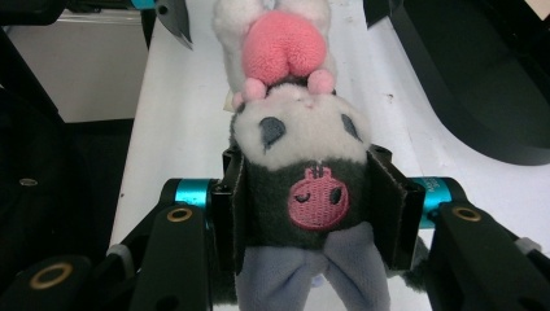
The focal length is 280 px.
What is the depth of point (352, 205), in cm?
7.2
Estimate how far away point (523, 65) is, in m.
0.33
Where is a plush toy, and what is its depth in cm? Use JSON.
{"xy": [300, 136], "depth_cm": 7.1}
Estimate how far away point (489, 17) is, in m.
0.37
